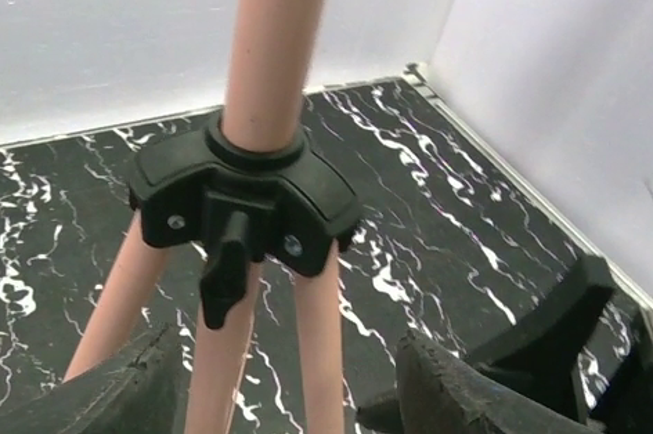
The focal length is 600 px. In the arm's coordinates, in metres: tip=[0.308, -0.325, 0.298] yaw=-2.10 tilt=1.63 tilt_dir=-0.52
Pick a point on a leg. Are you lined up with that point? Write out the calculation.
Leg: pixel (137, 266)
Where the gripper would land, going straight down: below the picture
Offset right in the picture: about -0.041 m
Offset up in the picture: about 0.026 m
Picture right, in the arm's axes = (cos(yaw), sin(yaw)) = (cos(-2.10), sin(-2.10)) = (-0.505, -0.863)
Picture up, in the arm's axes = (-sin(yaw), cos(yaw)) = (0.863, -0.505)
Move = offset right * picture right + offset up * picture up = -0.041 * (-0.505, -0.863) + 0.026 * (0.863, -0.505) = (0.043, 0.022) m
New position = tip + move = (0.308, -0.325) + (0.043, 0.022) = (0.351, -0.303) m
Distance to move = sqrt(0.043^2 + 0.022^2) = 0.048 m
Lined up (within 0.02 m)? 0.048 >= 0.02, so no
